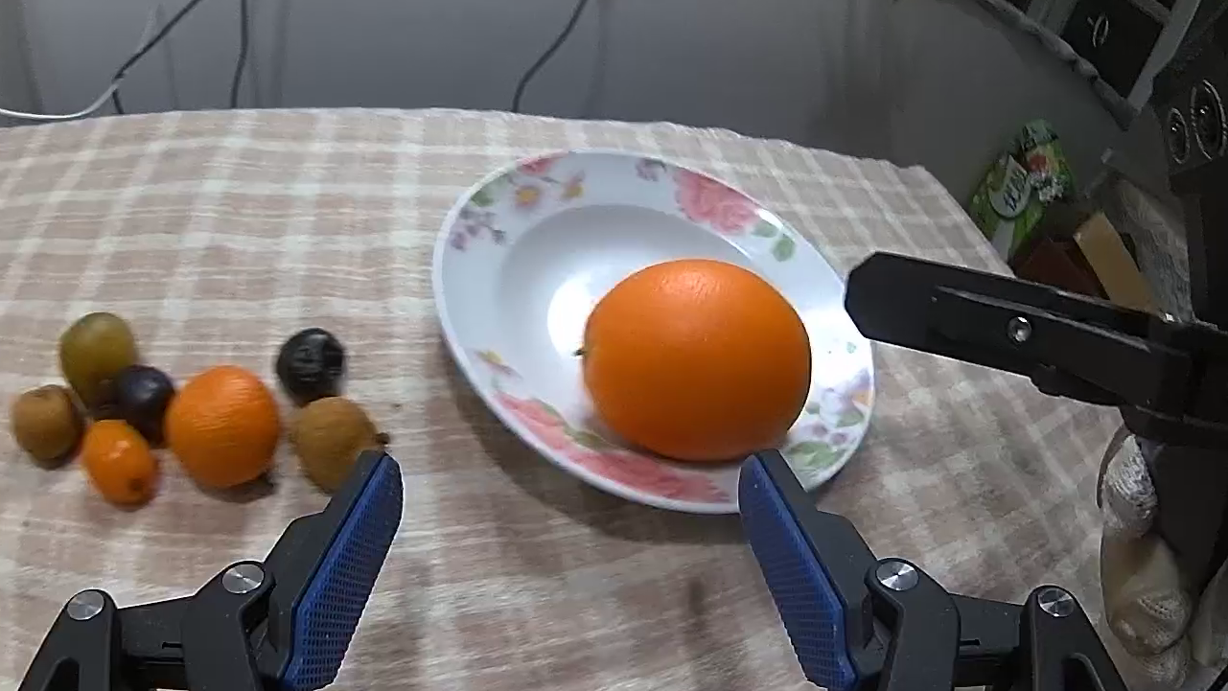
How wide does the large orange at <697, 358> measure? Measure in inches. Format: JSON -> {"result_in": 2.9}
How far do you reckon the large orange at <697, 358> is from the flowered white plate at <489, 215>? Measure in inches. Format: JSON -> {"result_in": 4.3}
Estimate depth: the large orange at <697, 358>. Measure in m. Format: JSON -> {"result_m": 0.164}
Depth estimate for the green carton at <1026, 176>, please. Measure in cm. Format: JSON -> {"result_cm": 65.1}
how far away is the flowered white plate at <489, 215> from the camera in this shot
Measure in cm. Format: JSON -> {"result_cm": 23.3}
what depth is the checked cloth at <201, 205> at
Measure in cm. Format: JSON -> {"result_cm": 23.4}
